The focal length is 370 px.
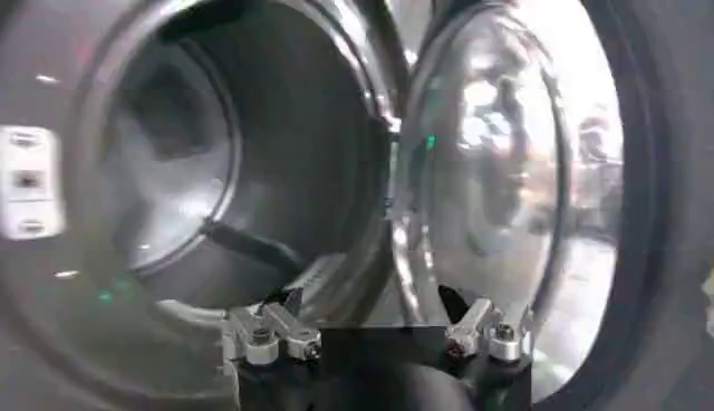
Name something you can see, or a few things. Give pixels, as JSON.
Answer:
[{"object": "drum", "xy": [167, 168]}, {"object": "door", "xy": [491, 190]}]

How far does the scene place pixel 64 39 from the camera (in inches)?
11.76

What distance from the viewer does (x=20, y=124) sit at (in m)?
0.290

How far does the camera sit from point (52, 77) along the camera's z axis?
30.0cm

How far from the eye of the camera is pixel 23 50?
0.281 meters

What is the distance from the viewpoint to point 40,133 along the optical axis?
0.301 metres

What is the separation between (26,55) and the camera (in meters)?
0.283
